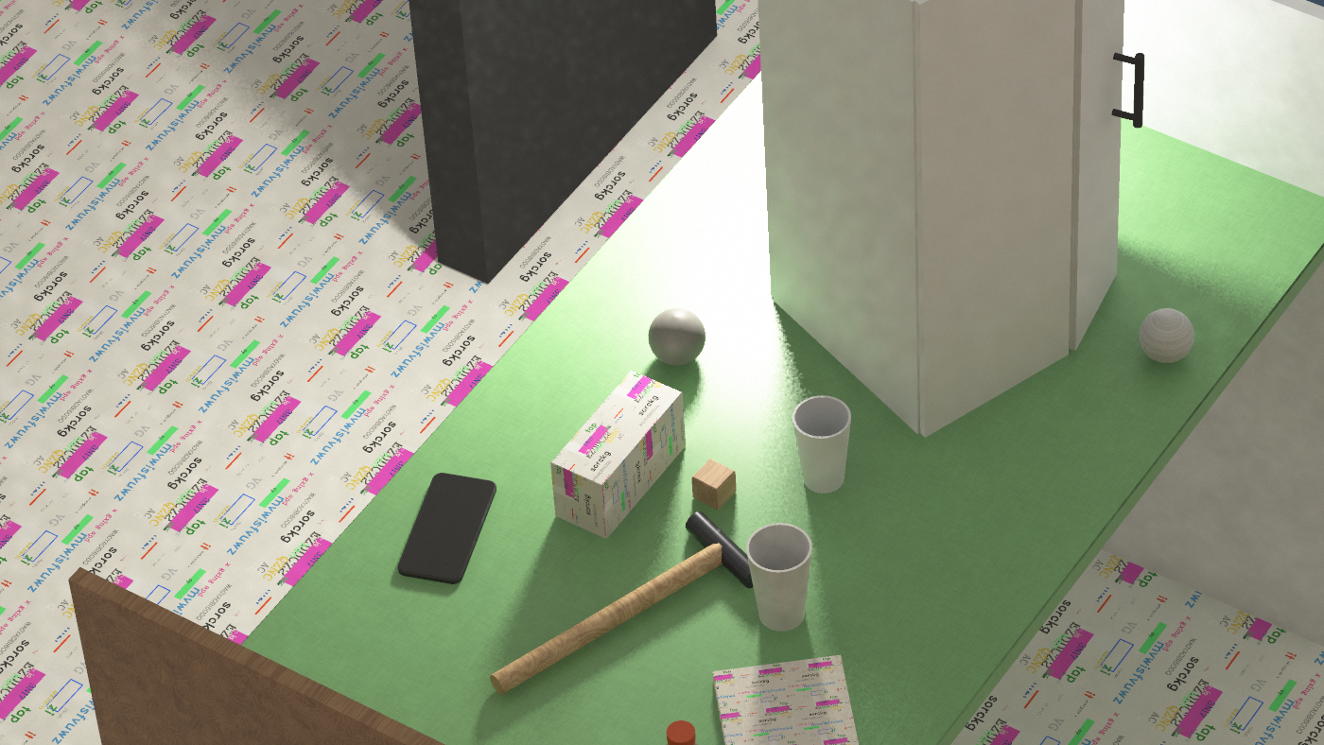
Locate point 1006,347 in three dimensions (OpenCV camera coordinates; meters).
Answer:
(0.392, -0.029, 5.615)

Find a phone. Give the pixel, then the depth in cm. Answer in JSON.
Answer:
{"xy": [446, 528], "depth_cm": 554.9}

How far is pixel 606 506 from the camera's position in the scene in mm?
5503

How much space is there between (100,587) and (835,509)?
905 millimetres

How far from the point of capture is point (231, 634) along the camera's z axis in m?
6.518

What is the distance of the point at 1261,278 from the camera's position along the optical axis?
5.772m

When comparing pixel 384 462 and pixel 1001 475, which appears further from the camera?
pixel 384 462

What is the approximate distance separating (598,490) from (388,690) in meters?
0.326

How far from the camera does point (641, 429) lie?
5528 mm

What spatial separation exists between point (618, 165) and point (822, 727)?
75.86 inches

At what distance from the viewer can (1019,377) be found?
5.667 metres

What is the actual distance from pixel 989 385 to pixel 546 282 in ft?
4.656

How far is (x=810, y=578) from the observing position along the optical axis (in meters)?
5.483

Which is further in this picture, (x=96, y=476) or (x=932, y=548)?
(x=96, y=476)

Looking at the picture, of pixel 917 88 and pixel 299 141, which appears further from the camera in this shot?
pixel 299 141

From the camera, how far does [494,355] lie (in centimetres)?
685.0

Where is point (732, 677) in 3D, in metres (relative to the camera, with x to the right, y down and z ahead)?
(0.077, 0.332, 5.368)

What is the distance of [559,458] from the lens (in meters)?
5.504
